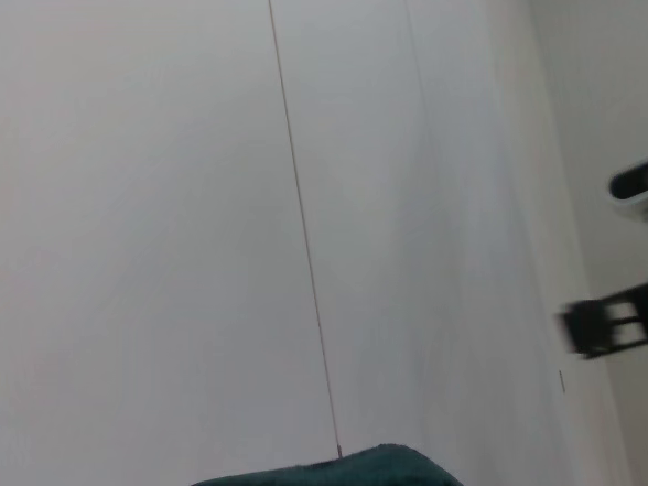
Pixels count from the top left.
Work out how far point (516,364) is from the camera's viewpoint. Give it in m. 1.134
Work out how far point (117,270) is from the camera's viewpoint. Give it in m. 0.521
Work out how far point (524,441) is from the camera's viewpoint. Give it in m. 1.087
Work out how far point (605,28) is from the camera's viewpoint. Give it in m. 1.650
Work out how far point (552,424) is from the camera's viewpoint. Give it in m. 1.209
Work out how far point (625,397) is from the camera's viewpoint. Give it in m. 1.589
